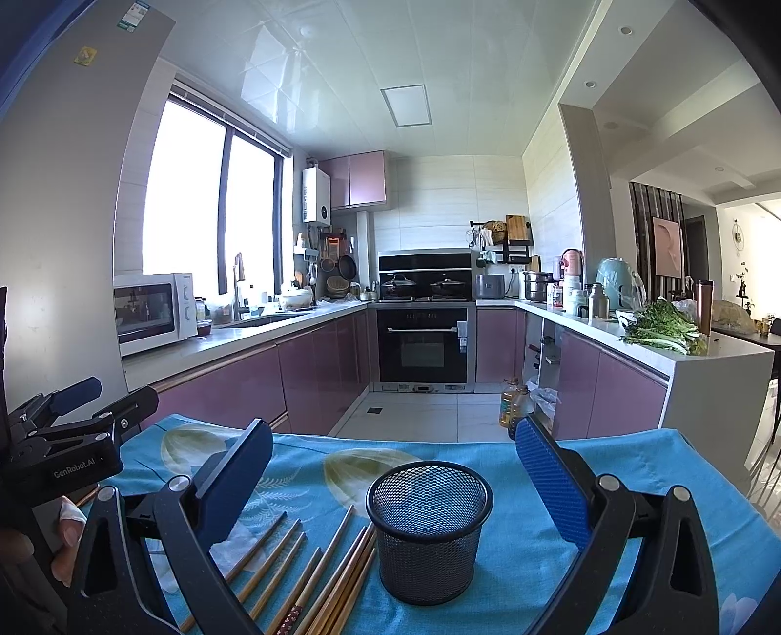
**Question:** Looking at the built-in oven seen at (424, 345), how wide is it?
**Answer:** 791 mm

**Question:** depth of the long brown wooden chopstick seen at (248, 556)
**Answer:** 199 mm

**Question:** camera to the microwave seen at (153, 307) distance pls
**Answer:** 724 mm

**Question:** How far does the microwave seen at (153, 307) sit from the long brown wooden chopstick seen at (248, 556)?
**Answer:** 869 mm

